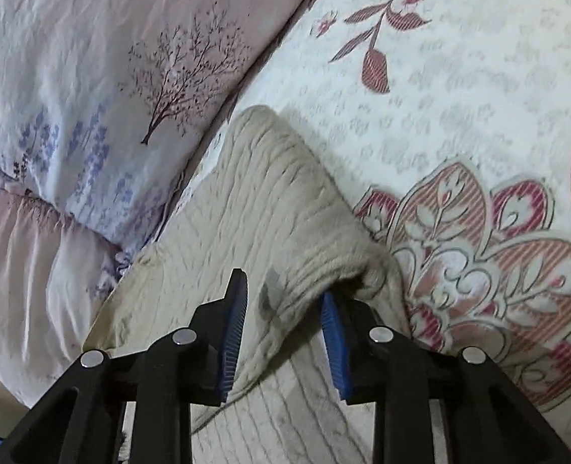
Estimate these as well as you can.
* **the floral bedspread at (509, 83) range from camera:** 3.7 inches
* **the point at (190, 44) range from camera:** 8.6 inches
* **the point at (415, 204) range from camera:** 4.8 inches
